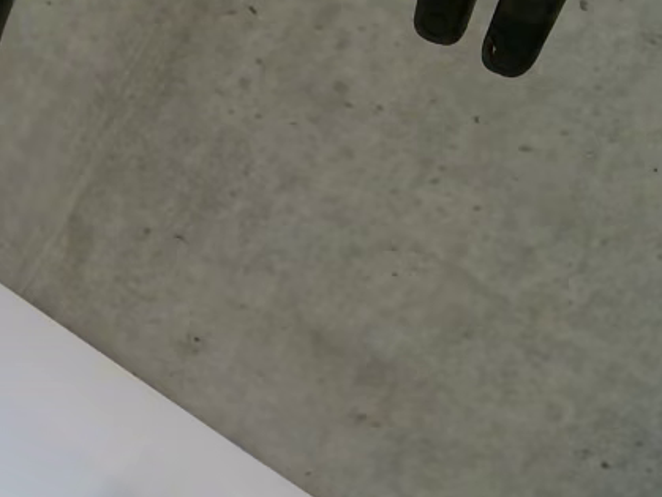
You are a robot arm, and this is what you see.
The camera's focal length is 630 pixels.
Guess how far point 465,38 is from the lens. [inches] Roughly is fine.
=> 25in
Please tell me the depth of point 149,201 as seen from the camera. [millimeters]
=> 693mm
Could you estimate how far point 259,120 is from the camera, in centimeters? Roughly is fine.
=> 67cm
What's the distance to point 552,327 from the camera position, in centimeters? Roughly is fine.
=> 68cm
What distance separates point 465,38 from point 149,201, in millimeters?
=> 385mm
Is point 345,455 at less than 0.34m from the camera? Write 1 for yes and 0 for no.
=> 0
